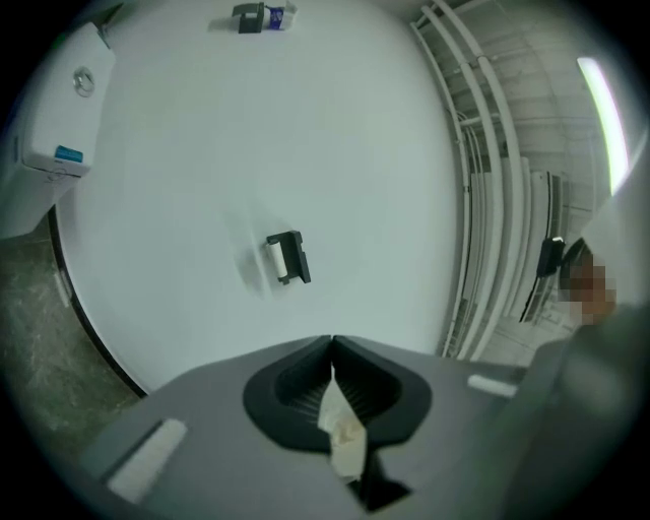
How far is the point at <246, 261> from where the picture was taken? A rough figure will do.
~471 millimeters
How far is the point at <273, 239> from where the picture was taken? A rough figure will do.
~446 millimeters
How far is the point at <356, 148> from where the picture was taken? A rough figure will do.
~517 millimeters
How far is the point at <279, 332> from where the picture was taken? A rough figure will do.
~569 millimeters
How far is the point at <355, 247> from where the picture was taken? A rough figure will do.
~602 millimeters
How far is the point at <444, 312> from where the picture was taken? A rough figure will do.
~1130 millimeters
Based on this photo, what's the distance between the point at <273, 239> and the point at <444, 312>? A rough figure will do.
~1490 millimeters
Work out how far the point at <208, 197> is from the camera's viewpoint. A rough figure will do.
~387 millimeters
